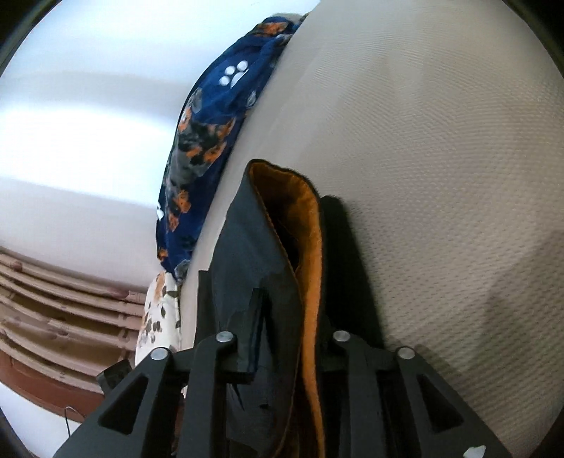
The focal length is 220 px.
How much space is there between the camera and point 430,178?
86 mm

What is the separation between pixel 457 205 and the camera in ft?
0.24

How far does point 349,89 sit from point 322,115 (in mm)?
39

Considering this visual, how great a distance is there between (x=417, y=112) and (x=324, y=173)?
86 mm

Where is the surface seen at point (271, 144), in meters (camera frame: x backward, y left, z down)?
(-0.264, 0.012, -0.123)

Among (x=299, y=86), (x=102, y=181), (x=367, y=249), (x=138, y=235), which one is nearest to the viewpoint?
(x=367, y=249)

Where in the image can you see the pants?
[282, 282]

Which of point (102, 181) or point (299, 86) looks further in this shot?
point (102, 181)

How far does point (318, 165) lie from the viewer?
0.17 meters

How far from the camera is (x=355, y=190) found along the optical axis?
0.429ft

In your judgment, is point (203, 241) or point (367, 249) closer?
point (367, 249)

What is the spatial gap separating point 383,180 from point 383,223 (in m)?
0.03

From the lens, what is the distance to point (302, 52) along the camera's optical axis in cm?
24.3

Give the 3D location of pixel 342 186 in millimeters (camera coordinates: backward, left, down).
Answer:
(-142, -42, -36)

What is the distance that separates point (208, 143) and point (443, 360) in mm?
516

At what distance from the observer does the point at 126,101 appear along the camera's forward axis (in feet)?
1.34

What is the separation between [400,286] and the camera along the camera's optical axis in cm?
9.3

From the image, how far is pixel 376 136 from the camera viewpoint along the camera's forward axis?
0.388ft
